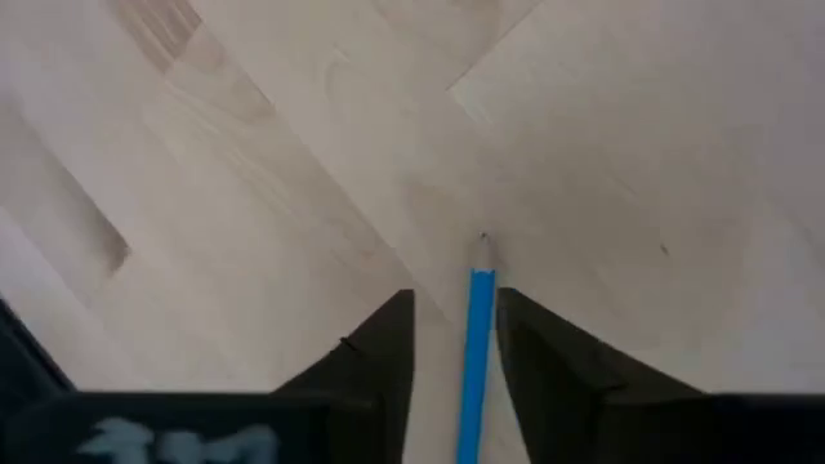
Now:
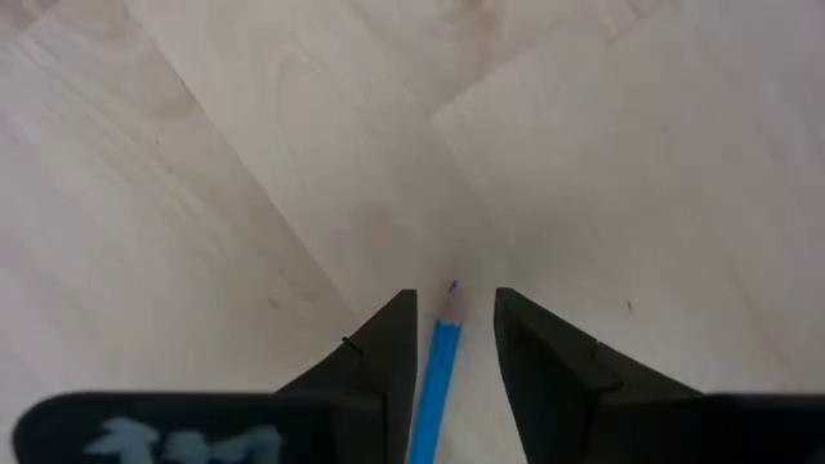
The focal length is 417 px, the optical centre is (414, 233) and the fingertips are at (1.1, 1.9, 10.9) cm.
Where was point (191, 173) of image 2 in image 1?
[276, 164]
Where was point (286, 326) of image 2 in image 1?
[353, 282]
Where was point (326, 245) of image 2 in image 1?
[378, 212]
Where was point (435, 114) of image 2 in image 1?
[452, 88]
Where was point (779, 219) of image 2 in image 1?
out of view
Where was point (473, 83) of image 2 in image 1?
[482, 56]
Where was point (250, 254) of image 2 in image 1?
[323, 225]
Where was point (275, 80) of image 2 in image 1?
[326, 81]
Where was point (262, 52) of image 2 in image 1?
[315, 59]
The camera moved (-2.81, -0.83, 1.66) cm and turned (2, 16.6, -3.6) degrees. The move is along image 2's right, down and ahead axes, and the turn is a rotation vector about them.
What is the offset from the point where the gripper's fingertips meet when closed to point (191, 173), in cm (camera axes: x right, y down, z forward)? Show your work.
Match in image 1: (276, 164)
Lens distortion: small
With the camera's turn undone = (276, 164) rotated by (-2, -16.6, 3.6) degrees = (130, 156)
Shift in x = 130 − 191 = -61 px
Pixels from centre = 130 − 414 = -284 px
Depth = (focal length × move right − pixels from centre × move ahead) ÷ shift = (417 × (-2.81) − (-284) × 1.66) ÷ (-61) = (-1171.77 − (-471.44)) ÷ (-61) = -700.33 ÷ (-61) = 11.5 cm
Right of the camera = (x − centre x) × depth ÷ focal length = (191 − 414) × 11.5 ÷ 417 = -6.1 cm
Down from the camera = (y − centre y) × depth ÷ focal length = (173 − 233) × 11.5 ÷ 417 = -1.7 cm
Offset = (right, down, depth) − fingertips = (-6.1, -1.7, 11.5) − (1.1, 1.9, 10.9) = (-7.2, -3.6, 0.6) cm
Is that point where the fingertips would close? no
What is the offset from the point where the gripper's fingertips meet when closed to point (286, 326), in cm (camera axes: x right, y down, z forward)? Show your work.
Match in image 1: (353, 282)
Lens distortion: small
With the camera's turn undone = (353, 282) rotated by (-2, -16.6, 3.6) degrees = (216, 294)
Shift in x = 216 − 286 = -70 px
Pixels from centre = 216 − 414 = -198 px
Depth = (focal length × move right − pixels from centre × move ahead) ÷ shift = (417 × (-2.81) − (-198) × 1.66) ÷ (-70) = (-1171.77 − (-328.68)) ÷ (-70) = -843.09 ÷ (-70) = 12.0 cm
Right of the camera = (x − centre x) × depth ÷ focal length = (286 − 414) × 12.0 ÷ 417 = -3.7 cm
Down from the camera = (y − centre y) × depth ÷ focal length = (326 − 233) × 12.0 ÷ 417 = 2.7 cm
Offset = (right, down, depth) − fingertips = (-3.7, 2.7, 12.0) − (1.1, 1.9, 10.9) = (-4.8, 0.8, 1.1) cm
Is that point where the fingertips would close? maybe
